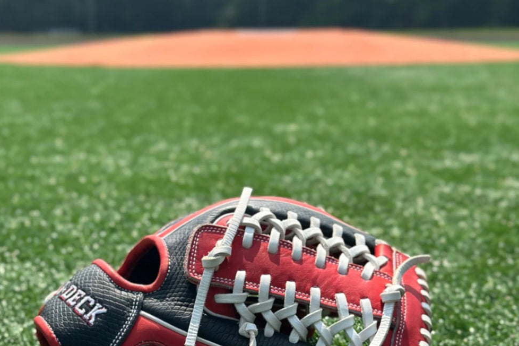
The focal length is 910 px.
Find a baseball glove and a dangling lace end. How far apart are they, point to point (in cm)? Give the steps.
Baseball glove: at (249, 328), depth: about 68.6 cm
Dangling lace end: at (213, 266), depth: about 68.4 cm
Offset across the image: about 5.4 cm
Depth offset = 68.6 - 68.4 = 0.2 cm
Distance = sqrt(offset across the image^2 + depth offset^2) = sqrt(5.4^2 + 0.2^2) = 5.4 cm
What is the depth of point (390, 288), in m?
0.714
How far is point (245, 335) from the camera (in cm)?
68.7
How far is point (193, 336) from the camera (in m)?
0.677
